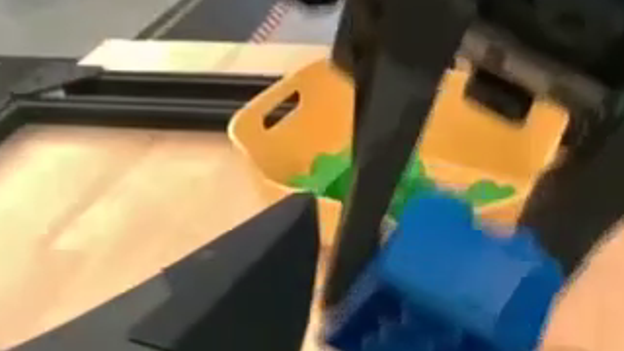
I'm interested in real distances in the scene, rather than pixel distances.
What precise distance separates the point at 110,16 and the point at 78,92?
9.324 ft

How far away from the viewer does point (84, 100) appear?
61.9 centimetres

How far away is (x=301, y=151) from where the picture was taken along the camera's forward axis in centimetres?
49.1

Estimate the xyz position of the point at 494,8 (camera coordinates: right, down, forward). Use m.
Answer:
(0.048, -0.044, 0.161)

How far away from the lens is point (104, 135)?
0.60m

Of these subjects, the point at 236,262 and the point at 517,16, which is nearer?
the point at 236,262

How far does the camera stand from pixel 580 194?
15.1 cm

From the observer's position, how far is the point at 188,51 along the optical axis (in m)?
0.71

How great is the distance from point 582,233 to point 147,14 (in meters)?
3.33

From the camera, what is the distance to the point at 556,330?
35.4 cm

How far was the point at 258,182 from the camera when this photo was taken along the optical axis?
0.42 m

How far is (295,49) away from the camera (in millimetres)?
688

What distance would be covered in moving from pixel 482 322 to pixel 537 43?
0.09 meters

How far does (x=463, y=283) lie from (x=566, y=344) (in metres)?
0.27

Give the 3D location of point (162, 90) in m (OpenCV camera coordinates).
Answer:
(-0.137, -0.081, 0.623)

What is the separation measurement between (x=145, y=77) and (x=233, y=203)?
211mm

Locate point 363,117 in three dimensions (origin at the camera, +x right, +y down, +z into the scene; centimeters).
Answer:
(1.3, -1.4, 15.4)

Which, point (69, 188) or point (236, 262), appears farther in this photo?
point (69, 188)

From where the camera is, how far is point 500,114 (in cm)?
18.5

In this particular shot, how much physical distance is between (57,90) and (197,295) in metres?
0.61

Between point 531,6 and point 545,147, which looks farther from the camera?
point 545,147

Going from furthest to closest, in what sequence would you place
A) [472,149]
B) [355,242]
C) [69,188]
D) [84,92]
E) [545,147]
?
[84,92], [69,188], [472,149], [545,147], [355,242]

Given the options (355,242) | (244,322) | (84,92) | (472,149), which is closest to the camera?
(244,322)
